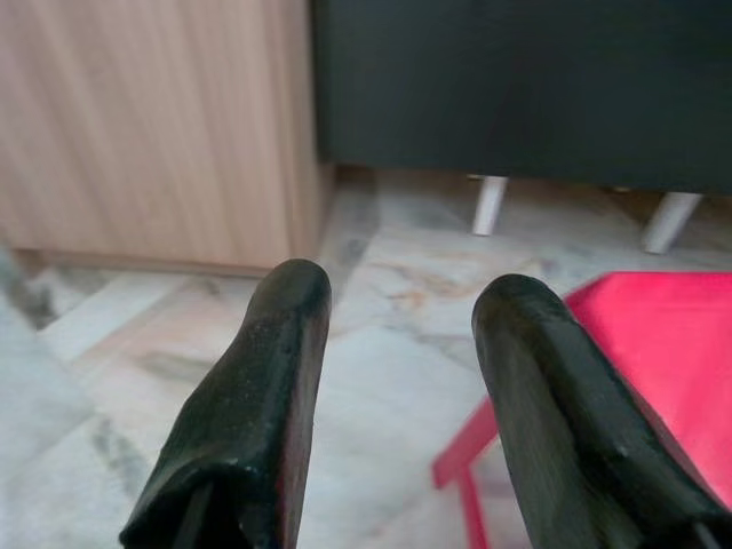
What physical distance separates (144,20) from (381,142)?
431 mm

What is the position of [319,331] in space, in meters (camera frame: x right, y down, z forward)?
(-0.010, 0.011, 0.093)

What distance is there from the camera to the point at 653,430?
0.201ft

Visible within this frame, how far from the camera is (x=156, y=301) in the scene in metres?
0.932

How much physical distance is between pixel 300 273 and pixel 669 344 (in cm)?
33.7

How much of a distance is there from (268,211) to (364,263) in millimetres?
320

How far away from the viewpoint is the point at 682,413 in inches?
11.62

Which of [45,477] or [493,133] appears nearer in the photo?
[45,477]

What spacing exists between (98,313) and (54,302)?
0.100 meters

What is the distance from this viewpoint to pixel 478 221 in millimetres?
1113

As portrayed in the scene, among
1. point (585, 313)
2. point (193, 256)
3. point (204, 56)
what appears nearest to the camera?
point (585, 313)

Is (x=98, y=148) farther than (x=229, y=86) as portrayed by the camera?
Yes

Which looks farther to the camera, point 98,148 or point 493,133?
point 493,133

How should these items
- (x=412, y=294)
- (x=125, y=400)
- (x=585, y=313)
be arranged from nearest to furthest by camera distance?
(x=585, y=313)
(x=125, y=400)
(x=412, y=294)

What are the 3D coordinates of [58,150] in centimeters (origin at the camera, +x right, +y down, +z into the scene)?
(-49.5, -20.1, 73.3)

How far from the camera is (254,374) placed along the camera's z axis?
6.3 centimetres

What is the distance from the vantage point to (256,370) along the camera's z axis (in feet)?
0.208

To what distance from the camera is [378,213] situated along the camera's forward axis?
1.189 metres

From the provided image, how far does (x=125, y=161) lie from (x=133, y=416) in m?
0.416

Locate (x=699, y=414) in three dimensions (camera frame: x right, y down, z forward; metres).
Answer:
(0.212, 0.089, 0.295)

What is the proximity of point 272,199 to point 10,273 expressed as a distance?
2.071 ft

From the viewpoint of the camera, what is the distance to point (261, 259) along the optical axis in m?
0.873

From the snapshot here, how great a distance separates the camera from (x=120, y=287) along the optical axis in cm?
95.3
